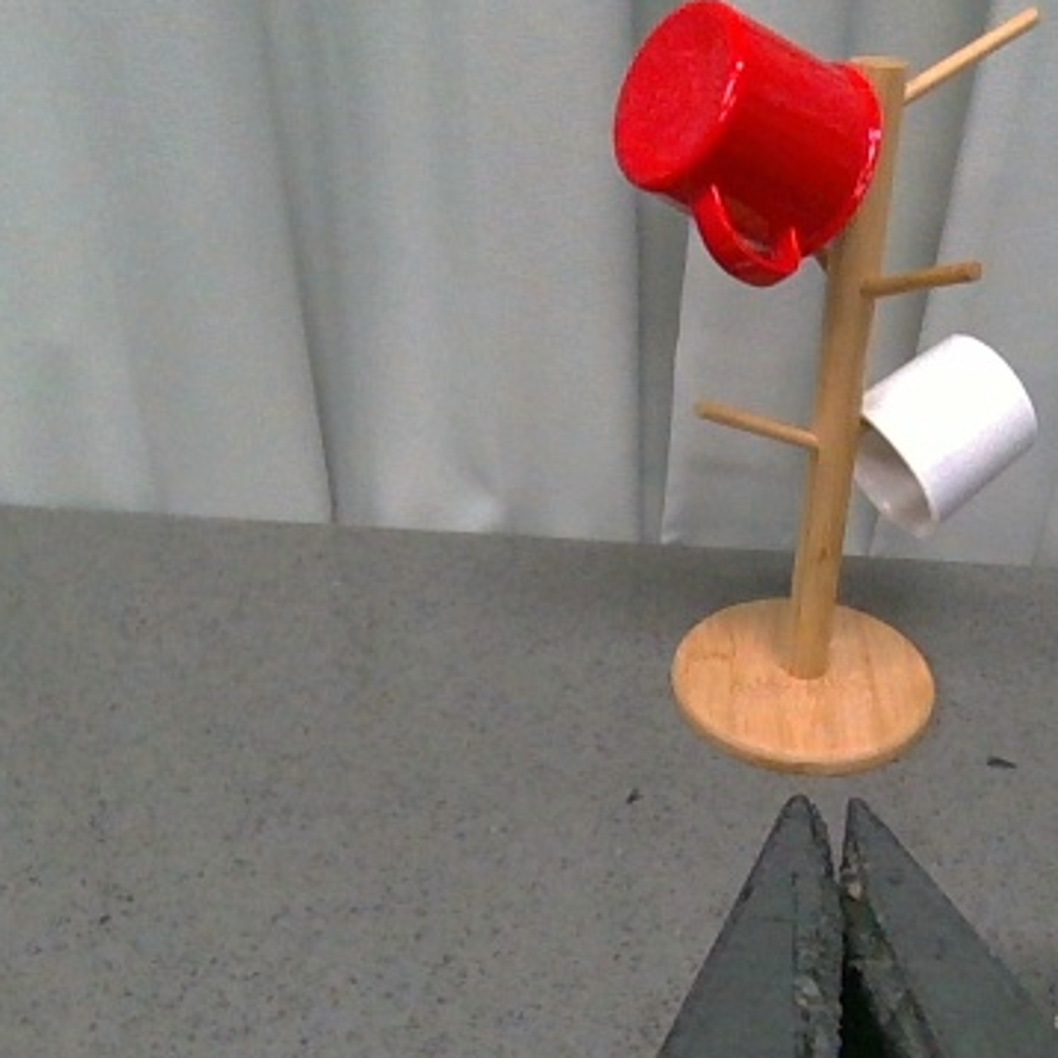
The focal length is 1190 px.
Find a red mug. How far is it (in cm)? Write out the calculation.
Pixel: (740, 125)
Endpoints: (624, 86), (859, 203)
Span in pixels = sqrt((859 - 624)^2 + (203 - 86)^2) = 263 px
Actual span ≈ 9.1 cm
Depth = focal length * actual span / span in pixels = 1190 * 9.1 / 263 = 41.2 cm
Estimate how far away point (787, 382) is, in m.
0.63
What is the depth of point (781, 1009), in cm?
7.3
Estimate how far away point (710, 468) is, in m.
0.67
